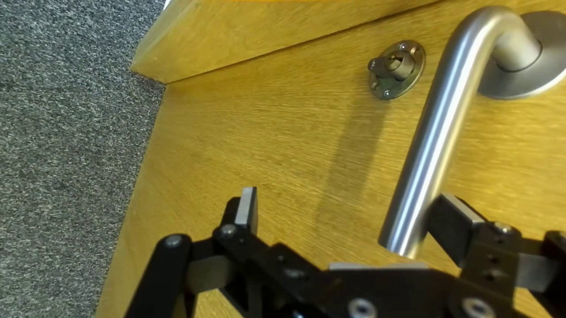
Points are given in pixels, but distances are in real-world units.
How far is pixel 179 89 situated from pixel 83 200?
48.1cm

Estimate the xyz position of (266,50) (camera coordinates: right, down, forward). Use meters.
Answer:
(-0.017, -0.150, 0.419)

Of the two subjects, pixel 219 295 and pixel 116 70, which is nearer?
pixel 219 295

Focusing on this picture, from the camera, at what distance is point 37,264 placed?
91.8 cm

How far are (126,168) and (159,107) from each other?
0.766 ft

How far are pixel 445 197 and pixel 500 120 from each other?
72 millimetres

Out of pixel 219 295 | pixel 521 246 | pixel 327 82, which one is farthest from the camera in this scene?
pixel 219 295

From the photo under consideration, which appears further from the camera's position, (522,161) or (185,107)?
(185,107)

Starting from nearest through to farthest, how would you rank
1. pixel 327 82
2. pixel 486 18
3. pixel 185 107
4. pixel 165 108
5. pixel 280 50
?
pixel 486 18
pixel 327 82
pixel 280 50
pixel 185 107
pixel 165 108

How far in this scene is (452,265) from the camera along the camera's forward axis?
171 mm

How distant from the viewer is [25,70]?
2.757 feet

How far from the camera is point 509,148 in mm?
162

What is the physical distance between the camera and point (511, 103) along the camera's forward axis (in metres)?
0.167

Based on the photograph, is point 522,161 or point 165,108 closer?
point 522,161

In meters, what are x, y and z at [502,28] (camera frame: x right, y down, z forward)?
(0.102, -0.059, 0.138)

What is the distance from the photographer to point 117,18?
0.936 metres

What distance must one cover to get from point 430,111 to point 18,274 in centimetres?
118.9

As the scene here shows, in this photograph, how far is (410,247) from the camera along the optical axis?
0.135 meters

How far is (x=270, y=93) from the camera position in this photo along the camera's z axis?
0.401 meters

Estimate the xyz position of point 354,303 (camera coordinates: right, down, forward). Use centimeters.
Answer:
(1.8, 3.4, 7.1)

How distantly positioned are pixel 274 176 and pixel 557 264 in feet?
0.850

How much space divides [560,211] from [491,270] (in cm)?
9.0

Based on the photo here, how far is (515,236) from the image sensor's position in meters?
0.105
